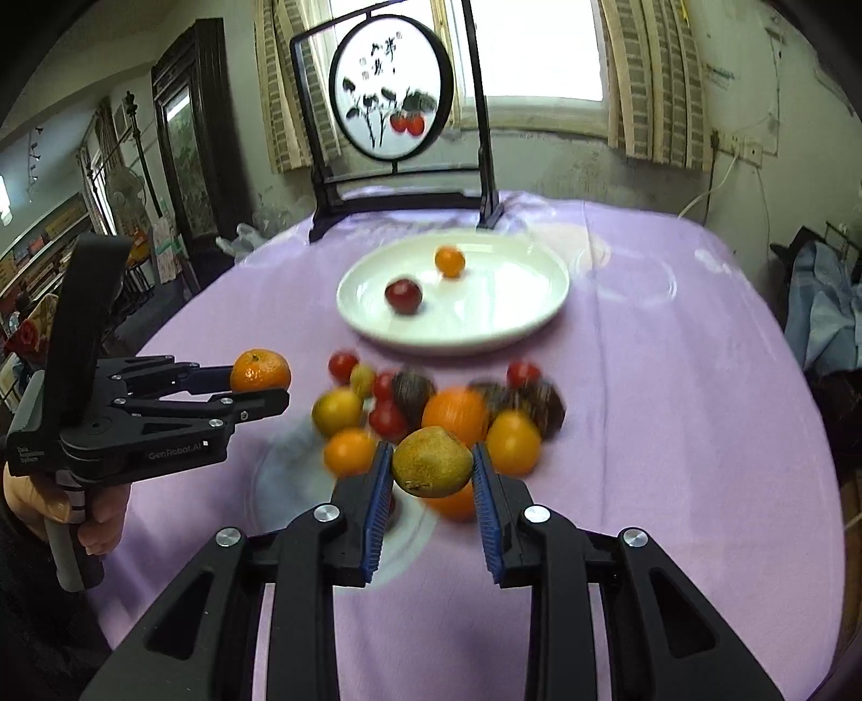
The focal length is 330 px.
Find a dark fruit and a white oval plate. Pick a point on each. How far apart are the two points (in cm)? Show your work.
Dark fruit: at (402, 293), depth ≈ 33.4 cm
White oval plate: at (513, 286), depth ≈ 37.0 cm
Offset across the image ≈ 12.5 cm
Depth offset = 37.0 − 33.4 = 3.6 cm
Distance = √(offset across the image² + depth offset²) = √(12.5² + 3.6²) = 13.0 cm
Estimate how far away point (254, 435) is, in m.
0.263
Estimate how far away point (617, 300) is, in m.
0.328
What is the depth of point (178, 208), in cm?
131.4
